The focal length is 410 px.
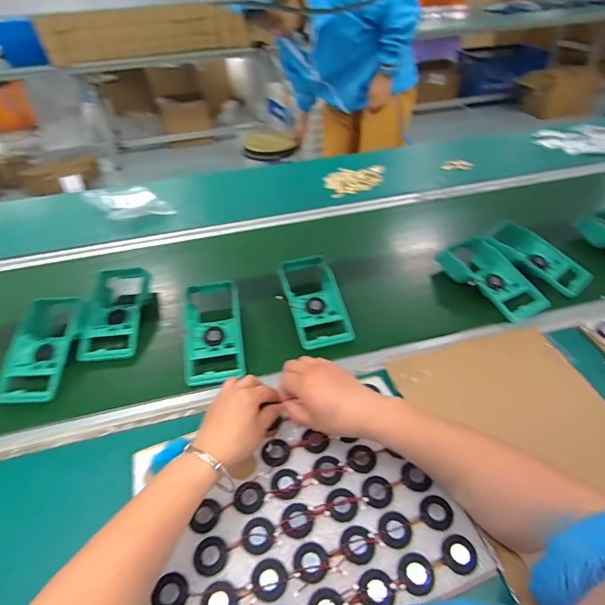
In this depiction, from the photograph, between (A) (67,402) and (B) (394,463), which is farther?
(A) (67,402)

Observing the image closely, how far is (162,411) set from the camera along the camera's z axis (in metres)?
0.547

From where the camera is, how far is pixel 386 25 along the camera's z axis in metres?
1.469

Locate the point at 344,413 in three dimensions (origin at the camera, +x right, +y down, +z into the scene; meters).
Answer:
(0.044, 0.114, 0.418)

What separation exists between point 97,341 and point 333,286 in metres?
0.393

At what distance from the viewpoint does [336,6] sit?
1.383 m

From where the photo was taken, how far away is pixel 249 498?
438 millimetres

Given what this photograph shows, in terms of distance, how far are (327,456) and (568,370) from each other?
359 millimetres

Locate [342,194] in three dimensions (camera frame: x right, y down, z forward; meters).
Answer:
(0.099, -0.268, 1.011)

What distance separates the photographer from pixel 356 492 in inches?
17.39

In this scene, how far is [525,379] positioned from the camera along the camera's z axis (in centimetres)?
59.2

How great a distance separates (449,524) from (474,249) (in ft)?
1.637

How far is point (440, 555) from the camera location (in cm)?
39.8

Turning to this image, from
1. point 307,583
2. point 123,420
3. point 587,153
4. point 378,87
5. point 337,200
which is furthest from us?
point 378,87

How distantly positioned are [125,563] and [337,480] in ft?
0.722

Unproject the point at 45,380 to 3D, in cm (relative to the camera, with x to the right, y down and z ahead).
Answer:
(-37.2, 11.2, 58.7)

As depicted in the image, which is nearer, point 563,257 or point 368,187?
point 563,257

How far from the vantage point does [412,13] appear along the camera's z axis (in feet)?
4.578

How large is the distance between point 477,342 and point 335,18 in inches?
52.78

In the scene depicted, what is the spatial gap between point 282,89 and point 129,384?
91.34 inches

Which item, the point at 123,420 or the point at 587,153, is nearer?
the point at 123,420

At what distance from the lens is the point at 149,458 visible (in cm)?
48.2

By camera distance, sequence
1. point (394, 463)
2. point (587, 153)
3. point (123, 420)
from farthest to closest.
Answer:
1. point (587, 153)
2. point (123, 420)
3. point (394, 463)
